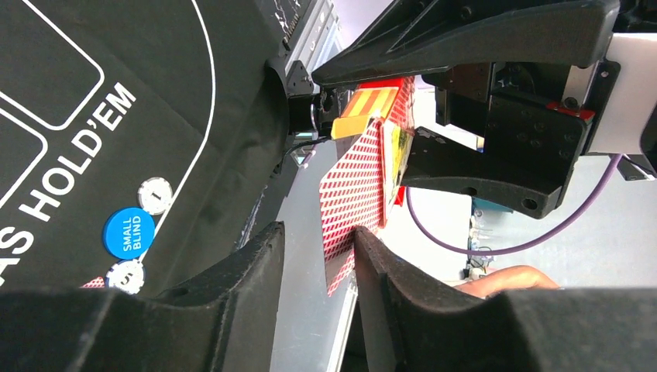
required jaw opening for the blue button @ (128, 232) = 47 millimeters
